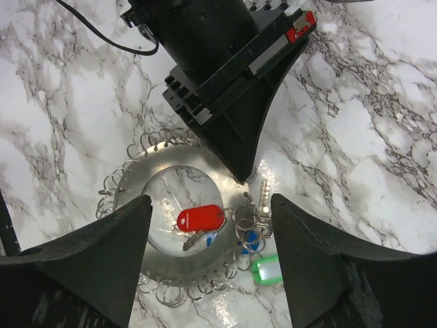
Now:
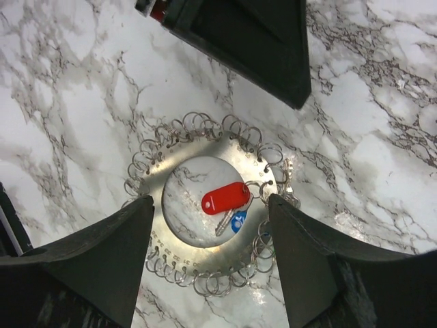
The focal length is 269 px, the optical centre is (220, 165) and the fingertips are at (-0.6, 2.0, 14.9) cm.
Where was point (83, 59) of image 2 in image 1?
[99, 48]
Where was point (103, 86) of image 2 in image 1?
[116, 77]
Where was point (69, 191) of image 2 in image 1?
[64, 176]
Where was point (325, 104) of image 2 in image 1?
[329, 126]
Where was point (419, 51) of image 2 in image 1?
[417, 90]
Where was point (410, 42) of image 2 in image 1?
[410, 81]
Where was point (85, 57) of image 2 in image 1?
[100, 46]
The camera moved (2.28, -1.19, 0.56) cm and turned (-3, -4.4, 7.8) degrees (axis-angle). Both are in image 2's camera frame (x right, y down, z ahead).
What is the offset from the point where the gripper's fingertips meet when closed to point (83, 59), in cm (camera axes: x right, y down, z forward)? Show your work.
In image 1: (99, 48)
Lens distortion: small
Corrected for the turn = (99, 48) rotated by (3, 4.4, -7.8) degrees = (105, 51)
Shift in x = 105 - 83 = 22 px
Pixels from centre = 105 - 220 = -115 px
Depth = (focal length × move right - pixels from centre × move ahead) / shift = (269 × 2.28 - (-115) × 0.56) / 22 = (613.32 - (-64.4)) / 22 = 677.72 / 22 = 30.8 cm
Right of the camera ≈ -15.9 cm
Down from the camera ≈ -12.2 cm
Offset = (right, down, depth) - fingertips = (-15.9, -12.2, 30.8) - (-0.6, 2.0, 14.9) = (-15.3, -14.2, 15.9) cm
Would the fingertips close on that exact spot? no
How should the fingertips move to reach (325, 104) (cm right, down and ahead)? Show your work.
In image 1: (329, 126)
Lens distortion: small
Corrected for the turn = (329, 126) rotated by (3, 4.4, -7.8) degrees = (347, 93)
Shift in x = 347 - 325 = 22 px
Pixels from centre = 347 - 220 = 127 px
Depth = (focal length × move right - pixels from centre × move ahead) / shift = (269 × 2.28 - 127 × 0.56) / 22 = (613.32 - 71.12) / 22 = 542.2 / 22 = 24.6 cm
Right of the camera = (x - centre x) × depth / focal length = (325 - 220) × 24.6 / 269 = 9.6 cm
Down from the camera = (y - centre y) × depth / focal length = (104 - 165) × 24.6 / 269 = -5.6 cm
Offset = (right, down, depth) - fingertips = (9.6, -5.6, 24.6) - (-0.6, 2.0, 14.9) = (10.2, -7.6, 9.7) cm
Would the fingertips close on that exact spot? no
